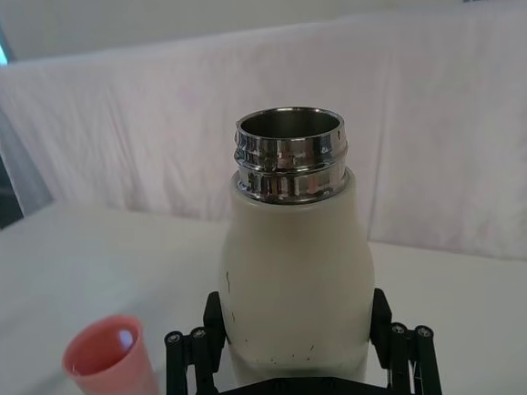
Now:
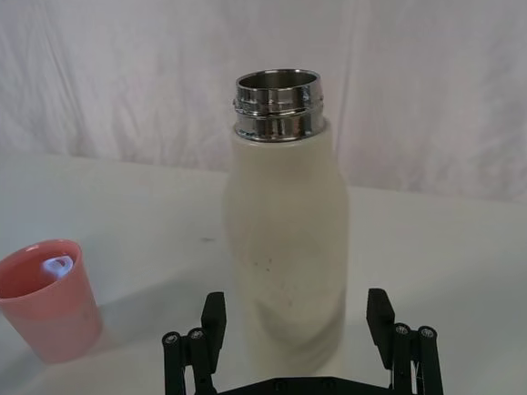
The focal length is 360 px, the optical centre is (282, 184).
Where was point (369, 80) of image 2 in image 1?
[402, 143]
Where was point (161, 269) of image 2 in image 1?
hidden
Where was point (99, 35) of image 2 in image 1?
[152, 103]
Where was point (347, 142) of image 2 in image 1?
[382, 199]
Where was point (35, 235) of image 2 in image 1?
[99, 293]
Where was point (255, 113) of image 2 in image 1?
moved
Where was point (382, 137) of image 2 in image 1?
[417, 195]
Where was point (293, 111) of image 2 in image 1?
moved
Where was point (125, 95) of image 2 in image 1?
[174, 154]
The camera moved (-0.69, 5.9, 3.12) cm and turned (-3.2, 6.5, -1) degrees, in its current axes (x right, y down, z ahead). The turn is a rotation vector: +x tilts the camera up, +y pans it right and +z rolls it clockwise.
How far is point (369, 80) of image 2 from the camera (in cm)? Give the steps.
Match in image 1: (402, 143)
Lens distortion: small
Without the rotation = (402, 143) rotated by (3.2, -6.5, 1) degrees = (360, 126)
Shift in y = 126 − 80 = 46 px
Pixels from centre = 126 − 184 = -58 px
Depth = (focal length × move down − pixels from centre × move ahead) / shift = (360 × 5.9 − (-58) × 3.12) / 46 = (2124 − (-180.96)) / 46 = 2304.96 / 46 = 50.1 cm
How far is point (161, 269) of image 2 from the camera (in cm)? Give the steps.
Match in image 1: hidden, so can't triangulate
Depth by eye ≈ 38.4 cm
